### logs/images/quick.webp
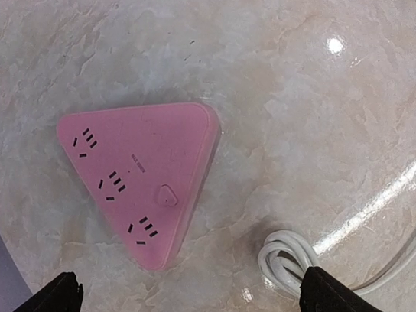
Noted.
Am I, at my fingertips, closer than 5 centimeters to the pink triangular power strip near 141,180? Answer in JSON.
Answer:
{"value": false}
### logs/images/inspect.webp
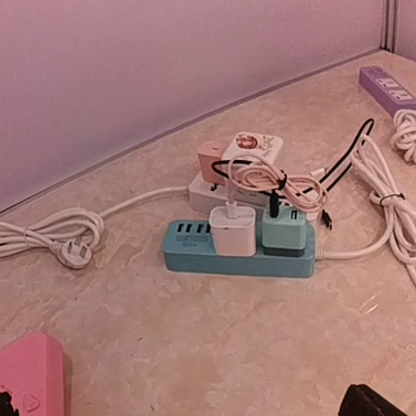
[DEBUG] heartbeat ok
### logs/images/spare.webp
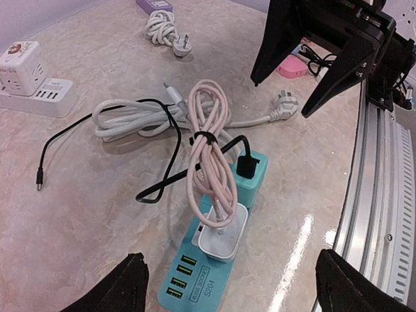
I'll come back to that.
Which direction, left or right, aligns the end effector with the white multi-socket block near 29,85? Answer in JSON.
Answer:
{"value": "left"}
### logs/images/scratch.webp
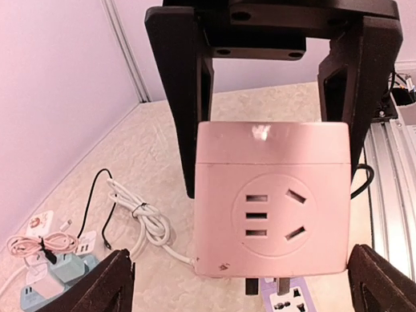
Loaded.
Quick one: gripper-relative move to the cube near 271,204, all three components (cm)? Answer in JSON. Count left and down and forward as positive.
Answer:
{"left_cm": -1.1, "down_cm": -1.9, "forward_cm": 1.2}
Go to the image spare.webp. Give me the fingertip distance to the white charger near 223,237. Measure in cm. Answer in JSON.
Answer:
{"value_cm": 7.3}
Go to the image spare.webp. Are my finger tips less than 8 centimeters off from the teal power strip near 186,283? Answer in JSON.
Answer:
{"value": false}
